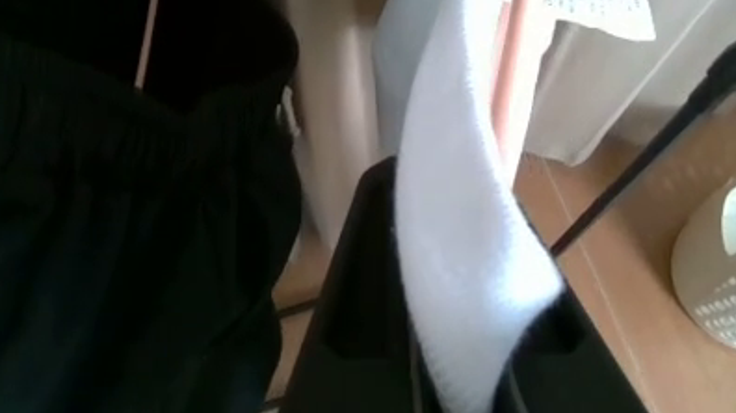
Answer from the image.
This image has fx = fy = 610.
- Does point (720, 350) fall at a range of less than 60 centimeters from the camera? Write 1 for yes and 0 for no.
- 0
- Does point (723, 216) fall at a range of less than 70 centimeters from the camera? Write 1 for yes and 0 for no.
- 0
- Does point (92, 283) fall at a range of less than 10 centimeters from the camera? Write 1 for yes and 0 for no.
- 0
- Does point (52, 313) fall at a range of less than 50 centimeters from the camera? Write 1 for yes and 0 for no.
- 1
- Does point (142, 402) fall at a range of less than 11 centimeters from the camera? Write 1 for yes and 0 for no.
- 0
